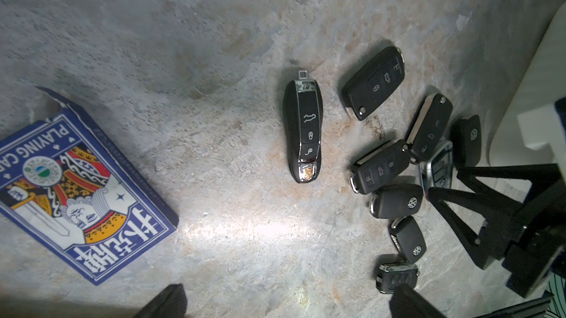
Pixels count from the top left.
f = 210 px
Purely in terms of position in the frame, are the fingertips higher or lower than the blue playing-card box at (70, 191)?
lower
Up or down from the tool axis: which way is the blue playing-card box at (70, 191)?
up
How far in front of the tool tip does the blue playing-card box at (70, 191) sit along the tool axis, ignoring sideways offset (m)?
0.039
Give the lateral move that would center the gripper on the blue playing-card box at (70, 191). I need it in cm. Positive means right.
-12.1
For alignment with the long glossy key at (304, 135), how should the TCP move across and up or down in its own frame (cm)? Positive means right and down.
1.4, -3.9
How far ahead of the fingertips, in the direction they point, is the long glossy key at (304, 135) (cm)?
9.4
